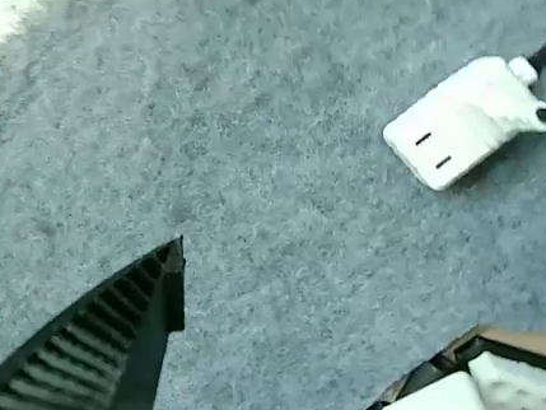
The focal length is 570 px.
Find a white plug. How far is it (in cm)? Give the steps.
Location: (484, 103)
Opposite edges: (400, 157), (534, 82)
Apparent size = sqrt((534 - 400)^2 + (157 - 82)^2) = 154 px
Physical size ≈ 5.9 cm
Depth = focal length * physical size / apparent size = 570 * 5.9 / 154 = 21.8 cm
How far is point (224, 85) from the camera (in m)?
0.24
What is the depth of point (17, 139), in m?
0.26
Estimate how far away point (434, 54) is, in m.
0.22
